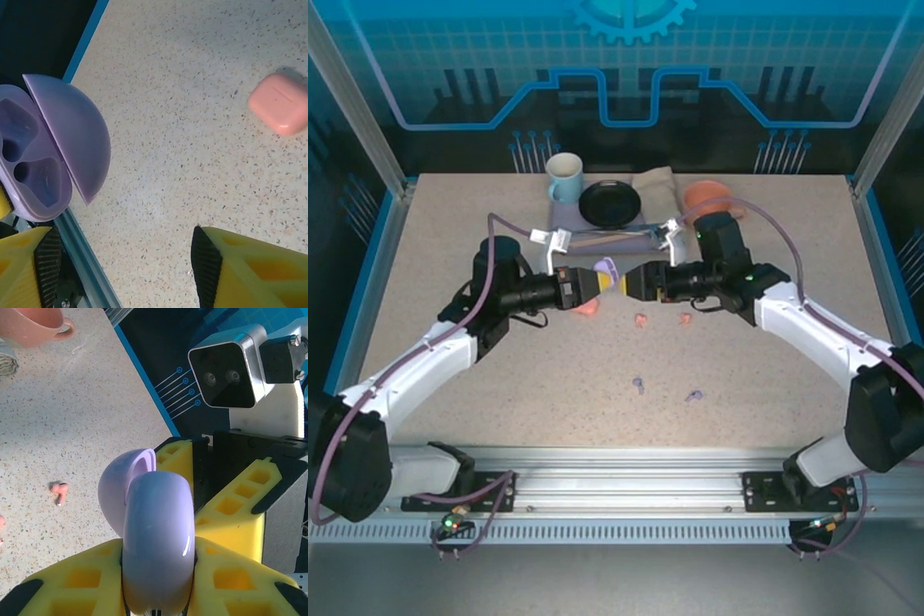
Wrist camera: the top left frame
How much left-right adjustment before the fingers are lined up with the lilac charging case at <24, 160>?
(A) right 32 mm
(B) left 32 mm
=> B
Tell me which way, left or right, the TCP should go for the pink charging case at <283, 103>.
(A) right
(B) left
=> A
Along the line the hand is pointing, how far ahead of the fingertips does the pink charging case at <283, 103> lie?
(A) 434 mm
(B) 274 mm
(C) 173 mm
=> C
